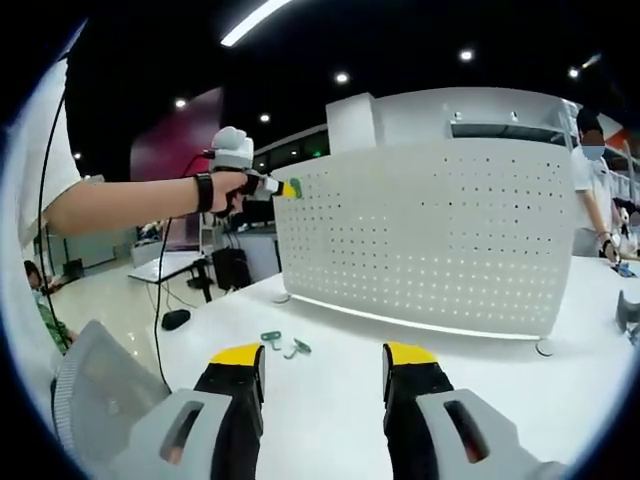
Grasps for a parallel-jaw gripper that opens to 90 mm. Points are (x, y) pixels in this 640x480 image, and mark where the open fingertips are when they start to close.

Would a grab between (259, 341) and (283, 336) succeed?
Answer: Yes

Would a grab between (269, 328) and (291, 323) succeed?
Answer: No

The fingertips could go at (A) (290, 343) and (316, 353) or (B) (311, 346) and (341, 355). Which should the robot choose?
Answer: A

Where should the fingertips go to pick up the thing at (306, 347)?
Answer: [[290, 343], [316, 353]]

